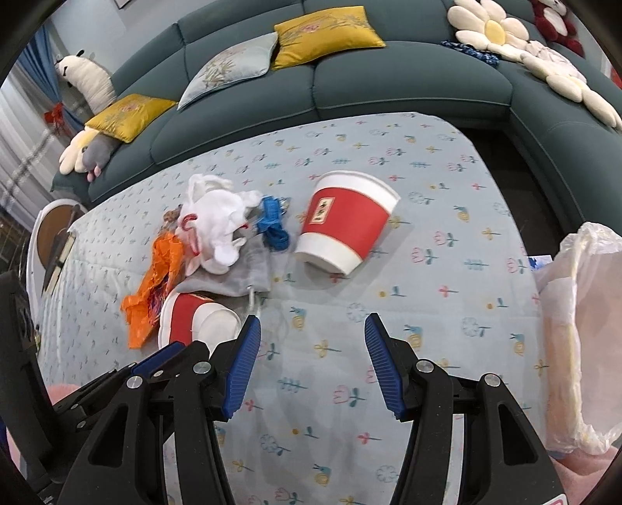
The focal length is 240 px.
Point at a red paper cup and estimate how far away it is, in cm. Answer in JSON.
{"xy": [350, 207], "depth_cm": 19.5}
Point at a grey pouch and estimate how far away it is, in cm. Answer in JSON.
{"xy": [253, 267], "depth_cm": 22.5}
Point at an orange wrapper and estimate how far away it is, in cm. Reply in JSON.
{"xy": [141, 307], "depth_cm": 23.4}
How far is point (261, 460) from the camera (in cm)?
14.8
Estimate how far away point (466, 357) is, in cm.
14.9
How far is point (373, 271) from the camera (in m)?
0.206
